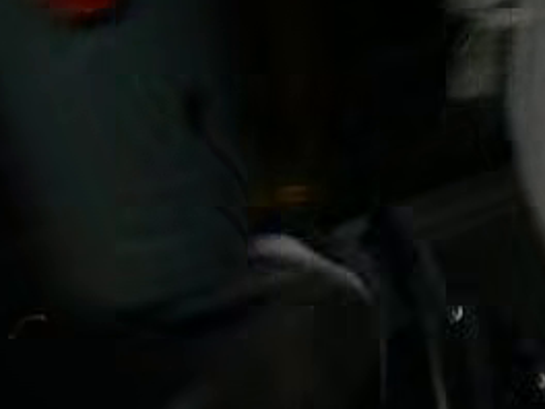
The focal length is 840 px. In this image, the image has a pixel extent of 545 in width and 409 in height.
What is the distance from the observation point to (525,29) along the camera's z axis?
1.358ft

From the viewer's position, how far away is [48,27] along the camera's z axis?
14.48 inches

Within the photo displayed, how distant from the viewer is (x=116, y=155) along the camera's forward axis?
1.287 feet

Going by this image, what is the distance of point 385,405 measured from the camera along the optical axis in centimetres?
8.8

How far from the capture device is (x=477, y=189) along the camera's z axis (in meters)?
0.457

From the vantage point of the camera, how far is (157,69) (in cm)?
37.7
